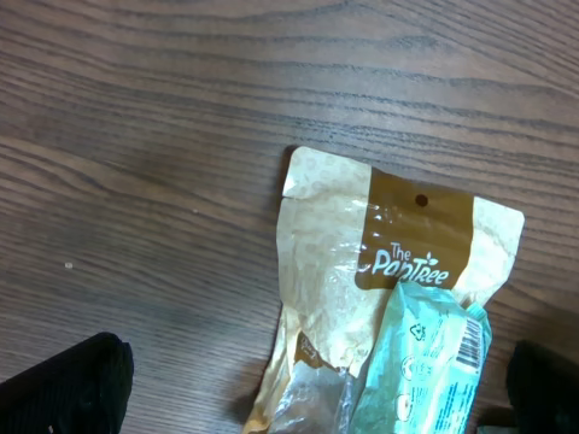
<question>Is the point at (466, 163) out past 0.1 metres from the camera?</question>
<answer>Yes.</answer>
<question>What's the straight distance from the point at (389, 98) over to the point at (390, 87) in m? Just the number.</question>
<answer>0.006</answer>
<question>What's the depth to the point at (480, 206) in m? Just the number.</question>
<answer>0.226</answer>
